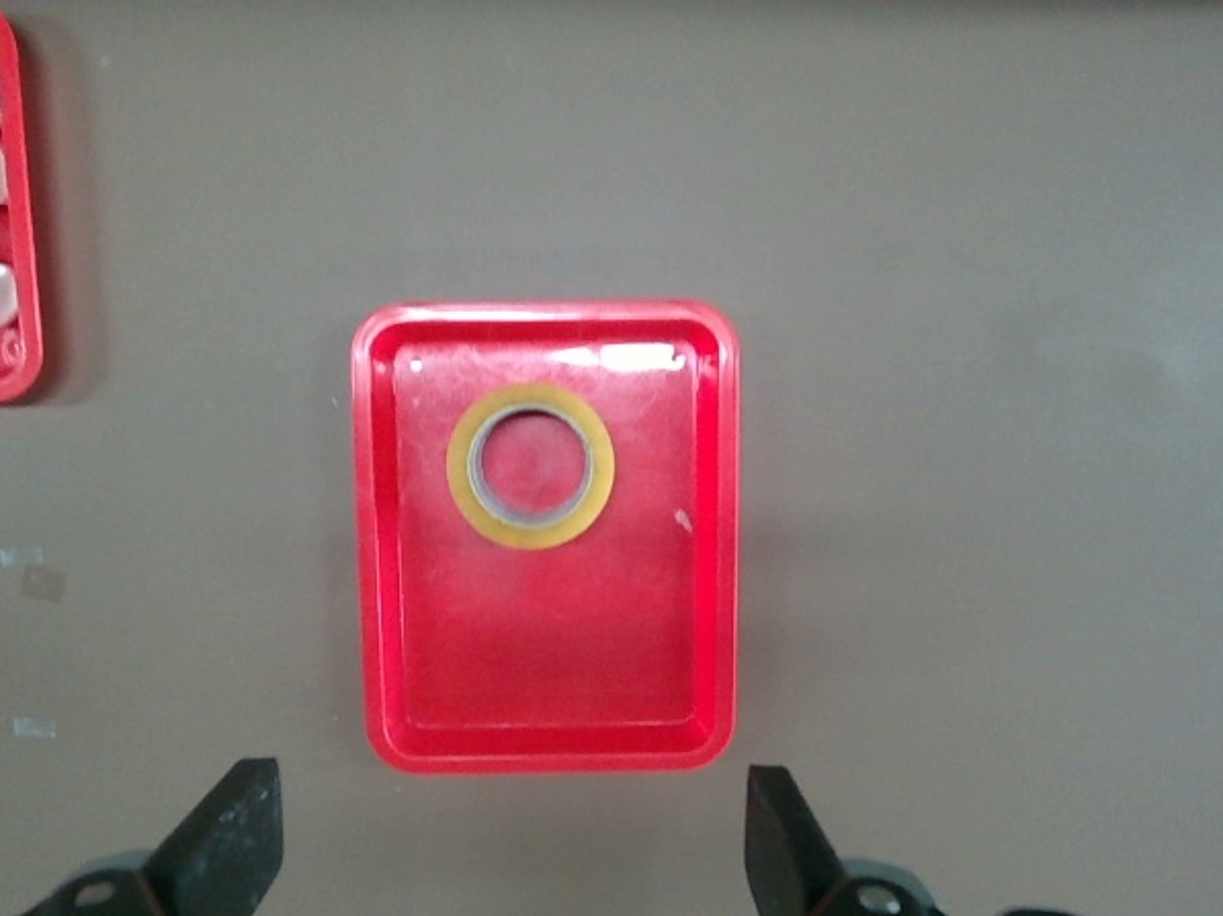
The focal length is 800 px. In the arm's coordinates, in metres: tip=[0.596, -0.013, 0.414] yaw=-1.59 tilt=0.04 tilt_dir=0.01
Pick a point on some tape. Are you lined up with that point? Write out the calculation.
Tape: at (523, 531)
Spot straight below the gripper: (552, 541)
Gap right in the image ≈ -0.020 m
Gap up in the image ≈ 0.007 m
Image right, in the arm's axes = (cos(yaw), sin(yaw)) = (cos(-1.59), sin(-1.59)) = (-0.019, -1.000)
Image up, in the arm's axes = (-sin(yaw), cos(yaw)) = (1.000, -0.019)
Move = gap right × image right + gap up × image up = -0.020 × (-0.019, -1.000) + 0.007 × (1.000, -0.019) = (0.007, 0.020) m
Target = tip + move = (0.596, -0.013) + (0.007, 0.020) = (0.603, 0.007) m
Length of the move = √(0.007² + 0.020²) = 0.021 m
Lined up (within 0.02 m)? 0.021 ≥ 0.02, so no
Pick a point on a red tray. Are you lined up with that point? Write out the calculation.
Red tray: at (547, 455)
Spot straight below the gripper: (552, 541)
Gap right in the image ≈ -0.003 m
Gap up in the image ≈ 0.056 m
Image right, in the arm's axes = (cos(yaw), sin(yaw)) = (cos(-1.59), sin(-1.59)) = (-0.019, -1.000)
Image up, in the arm's axes = (-sin(yaw), cos(yaw)) = (1.000, -0.019)
Move = gap right × image right + gap up × image up = -0.003 × (-0.019, -1.000) + 0.056 × (1.000, -0.019) = (0.056, 0.002) m
Target = tip + move = (0.596, -0.013) + (0.056, 0.002) = (0.652, -0.011) m
Length of the move = √(0.056² + 0.002²) = 0.056 m
Lined up (within 0.02 m)? 0.056 ≥ 0.02, so no
